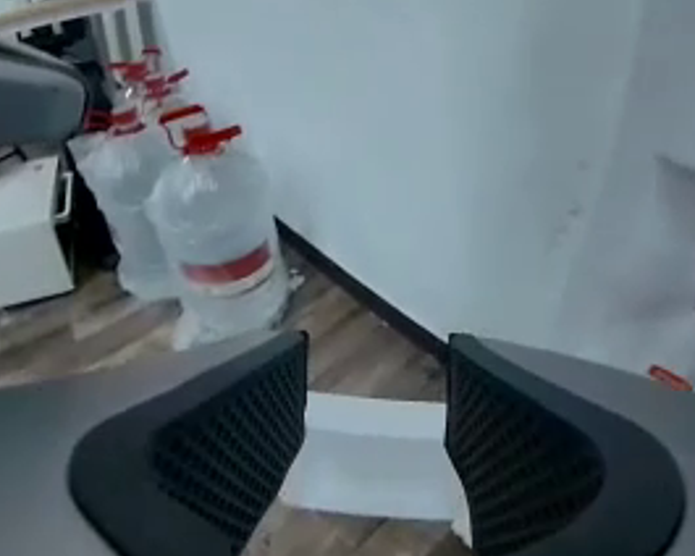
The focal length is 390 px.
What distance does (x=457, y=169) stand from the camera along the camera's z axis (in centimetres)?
61.1

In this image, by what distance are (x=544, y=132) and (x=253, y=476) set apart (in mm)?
523

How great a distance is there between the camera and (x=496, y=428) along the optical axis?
3.47 inches

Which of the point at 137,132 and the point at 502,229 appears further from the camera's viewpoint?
the point at 137,132

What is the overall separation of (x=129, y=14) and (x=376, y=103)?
1.317m

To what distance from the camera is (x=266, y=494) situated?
102mm

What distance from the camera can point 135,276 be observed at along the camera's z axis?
3.424 feet

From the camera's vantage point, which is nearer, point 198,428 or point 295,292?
point 198,428

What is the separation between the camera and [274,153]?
103.9 centimetres

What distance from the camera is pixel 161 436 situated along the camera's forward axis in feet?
0.219

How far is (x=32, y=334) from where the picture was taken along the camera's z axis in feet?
3.206

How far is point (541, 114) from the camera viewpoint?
45.4 centimetres

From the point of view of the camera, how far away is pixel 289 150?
969 millimetres

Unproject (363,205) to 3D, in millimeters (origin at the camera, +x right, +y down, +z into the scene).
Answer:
(33, -153, 853)

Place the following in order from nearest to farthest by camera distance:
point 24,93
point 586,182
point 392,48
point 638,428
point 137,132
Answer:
point 638,428 → point 24,93 → point 586,182 → point 392,48 → point 137,132

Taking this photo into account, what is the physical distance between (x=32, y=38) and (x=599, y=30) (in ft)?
12.039

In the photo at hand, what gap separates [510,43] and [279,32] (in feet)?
1.864

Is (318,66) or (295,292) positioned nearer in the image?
(318,66)

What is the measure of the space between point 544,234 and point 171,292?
36.59 inches

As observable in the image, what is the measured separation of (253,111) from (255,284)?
1.573 ft

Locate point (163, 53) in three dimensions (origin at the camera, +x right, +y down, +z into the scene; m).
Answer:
(-0.784, -0.866, 1.382)

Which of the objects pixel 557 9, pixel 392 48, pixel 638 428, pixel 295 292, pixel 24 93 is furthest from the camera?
pixel 295 292

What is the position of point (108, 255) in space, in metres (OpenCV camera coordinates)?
(-0.762, -0.034, 1.210)
